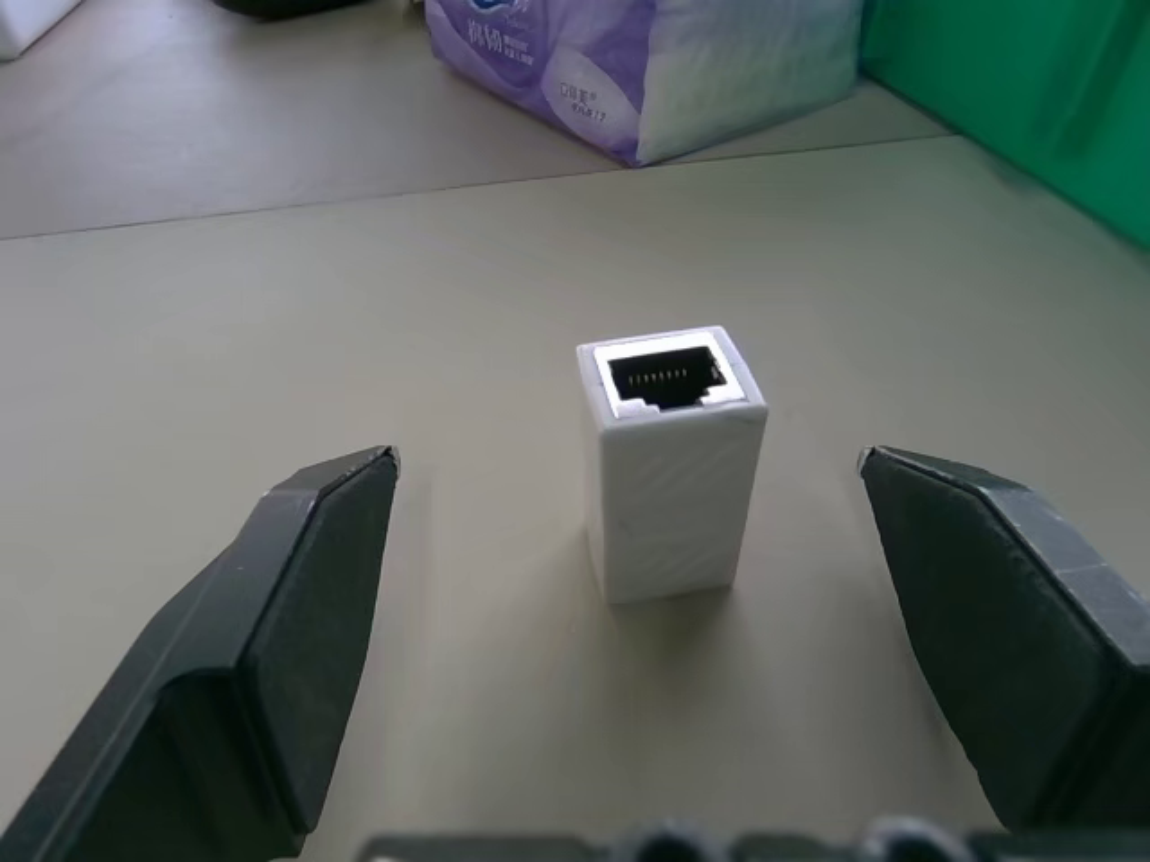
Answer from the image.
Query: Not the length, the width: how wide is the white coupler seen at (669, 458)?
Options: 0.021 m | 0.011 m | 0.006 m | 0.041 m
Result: 0.021 m
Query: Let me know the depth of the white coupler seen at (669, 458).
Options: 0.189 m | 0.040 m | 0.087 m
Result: 0.087 m
